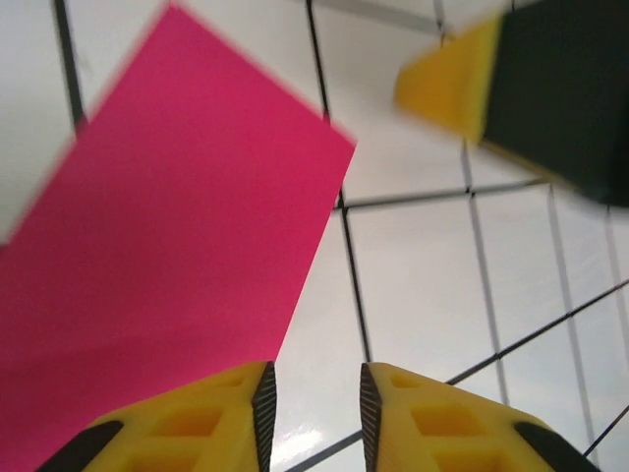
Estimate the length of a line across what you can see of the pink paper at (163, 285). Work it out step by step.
Physical span: about 9.5 cm
Endpoints: (35, 203), (274, 357)
Span in pixels = sqrt((274 - 35)^2 + (357 - 203)^2) = 284 px
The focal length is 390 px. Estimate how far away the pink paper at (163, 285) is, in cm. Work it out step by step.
Depth = focal length * physical span / span in pixels = 390 * 9.5 / 284 = 13.0 cm
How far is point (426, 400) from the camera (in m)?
0.071
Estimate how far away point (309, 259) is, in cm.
16.4
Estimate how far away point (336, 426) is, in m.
0.165
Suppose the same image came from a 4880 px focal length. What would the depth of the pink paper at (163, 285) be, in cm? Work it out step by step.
Depth = focal length * physical span / span in pixels = 4880 * 9.5 / 284 = 163.2 cm
